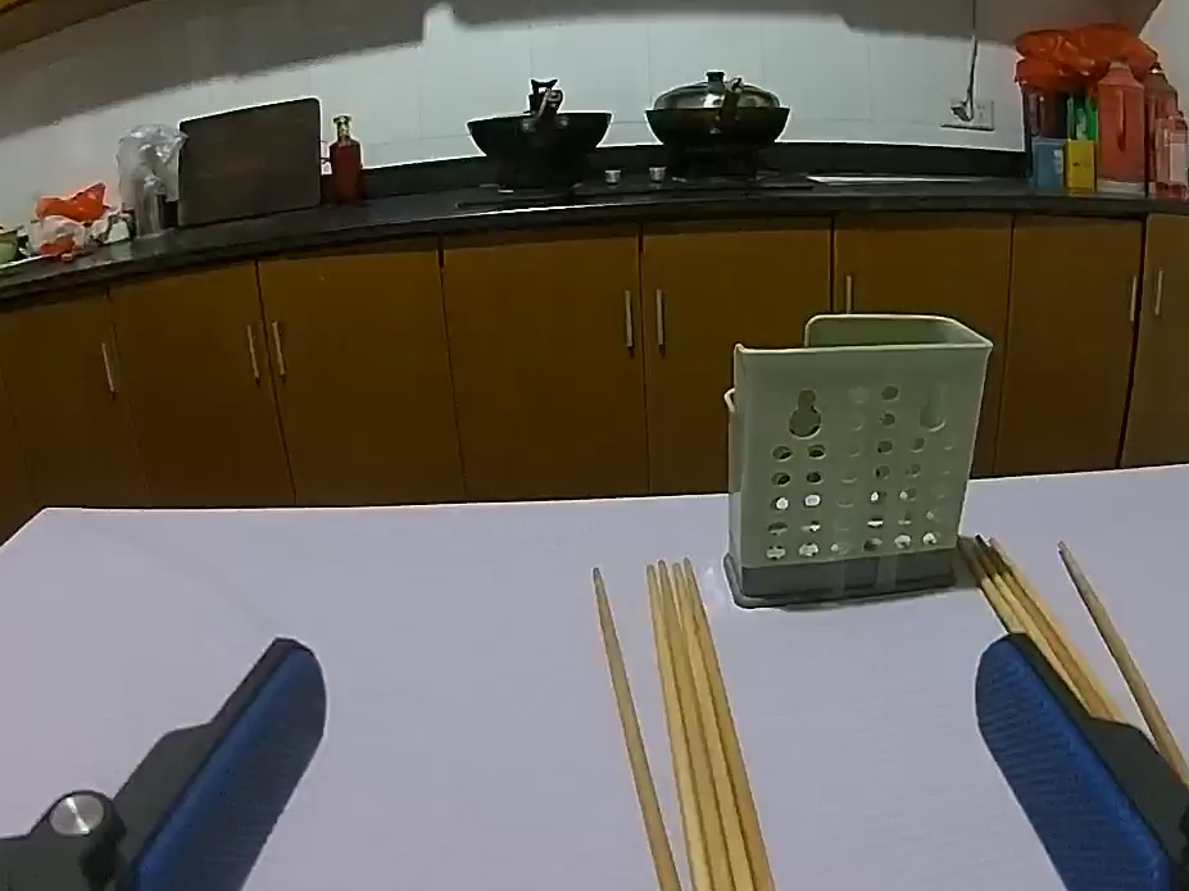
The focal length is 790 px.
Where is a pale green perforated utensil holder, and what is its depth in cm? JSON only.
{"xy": [847, 462], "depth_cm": 39.6}
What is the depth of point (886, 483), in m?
0.404
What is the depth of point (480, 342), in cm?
150.3
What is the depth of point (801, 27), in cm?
188.5
